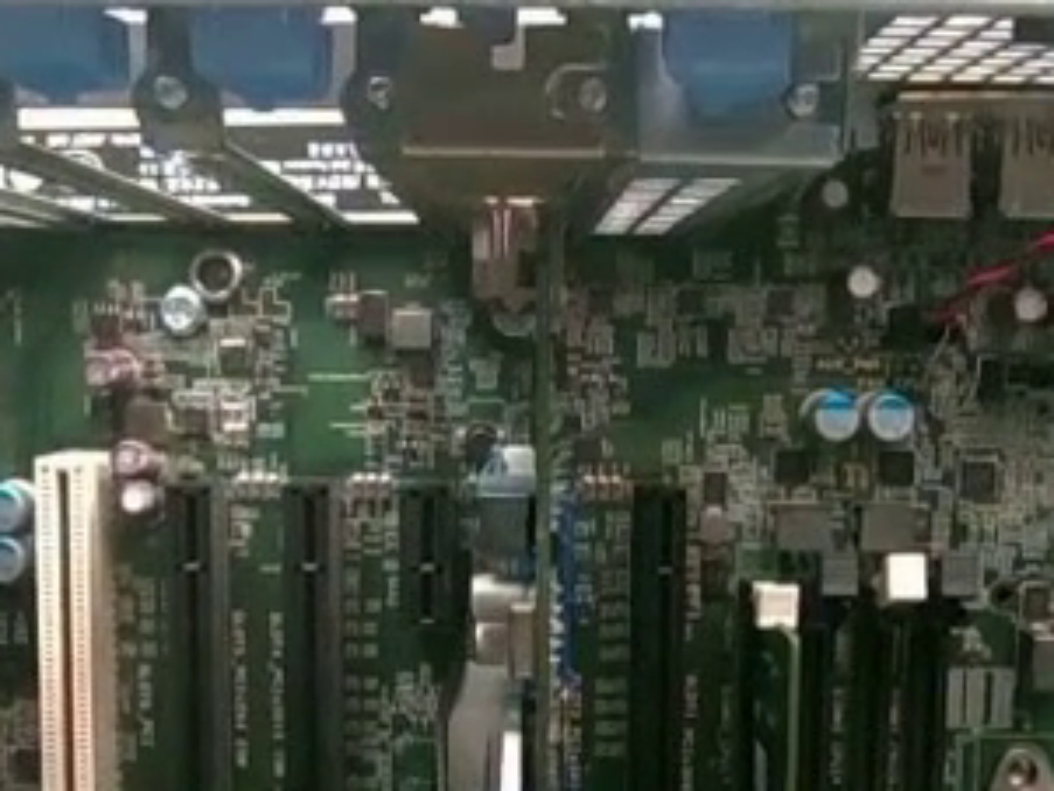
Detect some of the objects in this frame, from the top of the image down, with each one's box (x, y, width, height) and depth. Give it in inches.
blue plastic latch: [189, 7, 147, 101], 4.8 in
blue plastic latch: [662, 10, 133, 112], 4.8 in
blue capacitor: [798, 388, 63, 56], 9.3 in
blue capacitor: [861, 388, 56, 56], 9.4 in

